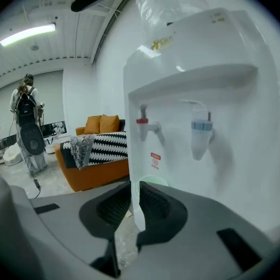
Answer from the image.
Question: What's the straight distance from pixel x=81, y=86 over to the red tap at x=147, y=125? Report lengths in cm. Answer in JSON.
Answer: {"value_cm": 287.8}

Question: Tell me the distance between pixel x=104, y=76 and the blue tap at x=200, y=131. Report lengths in cm. Answer in JSON.
Answer: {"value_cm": 187.1}

Question: is pixel x=121, y=165 more distant from the lens than the red tap at x=147, y=125
Answer in JSON.
Answer: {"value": true}

Question: please estimate depth for the blue tap at x=200, y=131
Report lengths in cm. Answer in JSON.
Answer: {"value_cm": 8.1}

Question: Give me the depth of pixel x=104, y=76. Report lengths in cm. Answer in JSON.
Answer: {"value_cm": 129.4}

Question: Which is closer to the camera if you compare pixel x=85, y=146 and pixel x=117, y=117? Answer in JSON.
Answer: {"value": "pixel x=85, y=146"}

